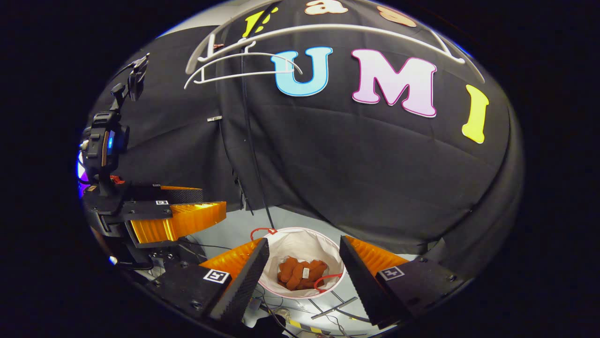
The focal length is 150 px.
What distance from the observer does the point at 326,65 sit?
1.516 ft

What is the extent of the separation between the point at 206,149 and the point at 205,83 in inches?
20.80

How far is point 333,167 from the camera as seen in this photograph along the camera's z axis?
29.56 inches

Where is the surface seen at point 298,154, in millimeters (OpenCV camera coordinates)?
(-15, -116, 814)

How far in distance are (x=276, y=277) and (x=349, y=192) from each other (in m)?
0.688

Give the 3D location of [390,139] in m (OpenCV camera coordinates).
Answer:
(0.364, -0.155, 0.521)

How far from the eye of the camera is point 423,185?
52.1 cm

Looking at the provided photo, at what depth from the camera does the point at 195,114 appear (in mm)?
729

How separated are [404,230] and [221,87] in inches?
61.98

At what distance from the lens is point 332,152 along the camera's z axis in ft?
2.312

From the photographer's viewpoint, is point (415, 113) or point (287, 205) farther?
point (287, 205)

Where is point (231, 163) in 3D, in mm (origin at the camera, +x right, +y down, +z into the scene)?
(-513, -78, 1013)

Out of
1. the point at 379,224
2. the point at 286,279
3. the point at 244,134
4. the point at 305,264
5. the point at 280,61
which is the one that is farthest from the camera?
the point at 244,134

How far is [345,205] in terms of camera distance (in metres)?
0.857

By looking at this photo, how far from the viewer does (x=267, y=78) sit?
61.7 centimetres

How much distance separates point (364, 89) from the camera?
0.460m

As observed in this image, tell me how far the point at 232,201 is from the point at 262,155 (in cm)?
63.1

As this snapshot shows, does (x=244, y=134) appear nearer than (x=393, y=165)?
No

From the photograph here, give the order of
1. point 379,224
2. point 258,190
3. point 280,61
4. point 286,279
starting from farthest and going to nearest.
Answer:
point 258,190 → point 379,224 → point 286,279 → point 280,61

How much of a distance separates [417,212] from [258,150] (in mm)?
1077

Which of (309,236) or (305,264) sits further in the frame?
(305,264)

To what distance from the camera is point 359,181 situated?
0.716 m

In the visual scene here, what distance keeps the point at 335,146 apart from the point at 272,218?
902 mm
